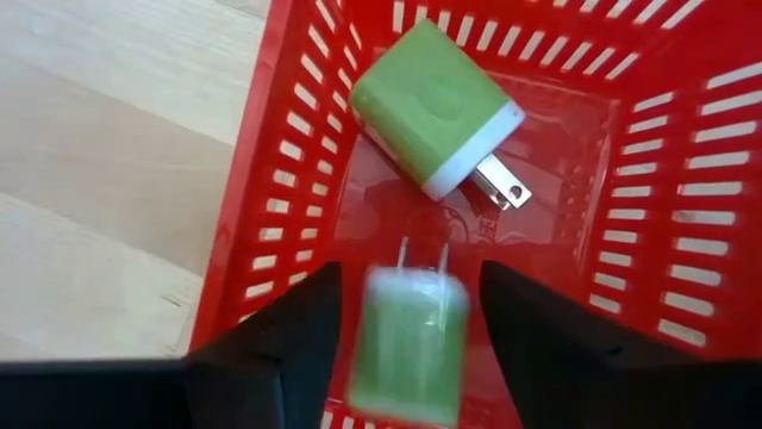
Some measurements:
<question>In the gripper's own coordinates, how far up or down is the red bin at (x=298, y=179) from its approach axis?
(A) down 1.1 inches
(B) up 1.1 inches</question>
<answer>(B) up 1.1 inches</answer>
<question>How far does the red bin at (x=298, y=179) sit to either side of the jaws?
(A) right 1.3 inches
(B) left 1.3 inches</question>
<answer>(B) left 1.3 inches</answer>
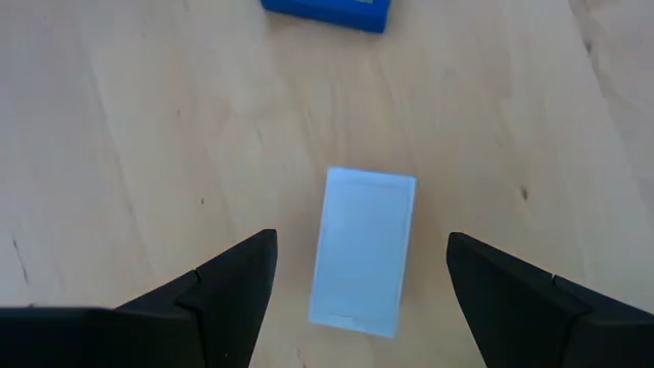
<question>In the gripper's own coordinates, how far up or down is the lavender block from its approach axis?</question>
<answer>down 0.5 inches</answer>
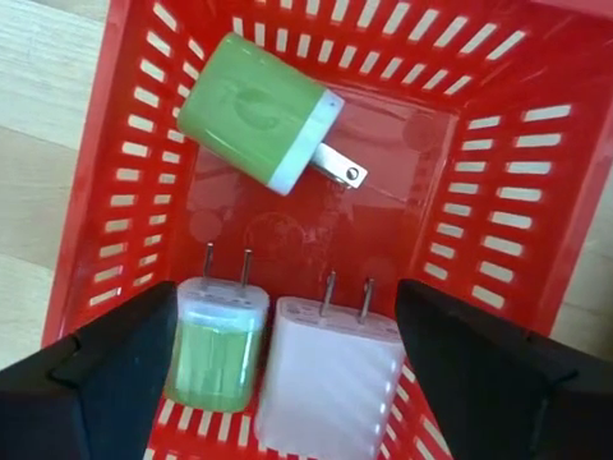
<question>In the gripper's own coordinates, how far up or down is the red bin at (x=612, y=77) from its approach axis?
(A) up 2.2 inches
(B) down 2.2 inches</question>
<answer>(A) up 2.2 inches</answer>
